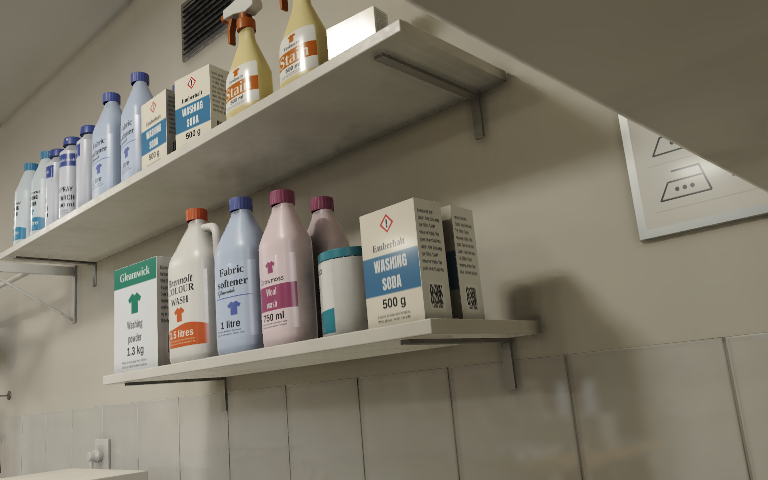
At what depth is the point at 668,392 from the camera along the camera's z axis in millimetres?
808

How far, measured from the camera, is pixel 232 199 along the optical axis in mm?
1122

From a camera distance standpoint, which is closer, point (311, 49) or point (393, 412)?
point (311, 49)

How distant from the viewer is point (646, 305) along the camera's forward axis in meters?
0.837

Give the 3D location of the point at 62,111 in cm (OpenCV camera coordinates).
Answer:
(-108.8, -43.5, 227.1)

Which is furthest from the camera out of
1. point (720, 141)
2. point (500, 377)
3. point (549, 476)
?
point (500, 377)

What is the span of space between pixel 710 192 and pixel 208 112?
83.0 cm

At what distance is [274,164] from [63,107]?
53.19 inches

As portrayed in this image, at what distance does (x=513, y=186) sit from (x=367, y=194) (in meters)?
0.307

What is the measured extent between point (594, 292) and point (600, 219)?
0.097 metres

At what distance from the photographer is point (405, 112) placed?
1.096 meters

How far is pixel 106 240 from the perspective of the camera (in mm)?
1732

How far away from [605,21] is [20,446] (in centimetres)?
259.4

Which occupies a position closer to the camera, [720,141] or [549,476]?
[720,141]

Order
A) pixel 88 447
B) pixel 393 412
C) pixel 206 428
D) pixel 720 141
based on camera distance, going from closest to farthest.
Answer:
pixel 720 141 < pixel 393 412 < pixel 206 428 < pixel 88 447

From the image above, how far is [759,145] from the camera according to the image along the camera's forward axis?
12.0 cm

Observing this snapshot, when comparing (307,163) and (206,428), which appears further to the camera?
(206,428)

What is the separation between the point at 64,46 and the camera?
218.0cm

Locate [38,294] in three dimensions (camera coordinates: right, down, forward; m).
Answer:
(-1.163, 0.184, 2.259)

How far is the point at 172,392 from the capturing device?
1.600 metres

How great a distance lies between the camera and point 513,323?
2.907 ft

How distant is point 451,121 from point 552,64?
102.1 cm

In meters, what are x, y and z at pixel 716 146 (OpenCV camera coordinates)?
(0.059, -0.016, 0.118)
